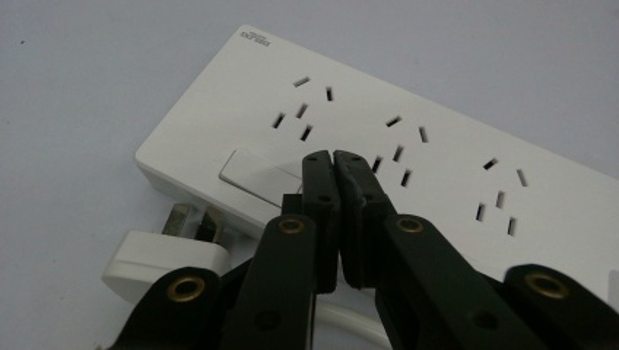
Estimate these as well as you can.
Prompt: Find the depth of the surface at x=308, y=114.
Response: About 0.134 metres.

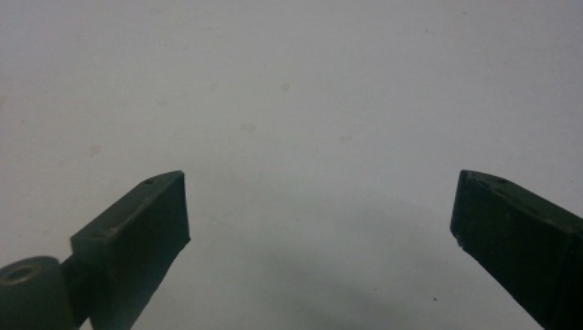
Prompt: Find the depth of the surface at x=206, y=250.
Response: About 0.130 metres.

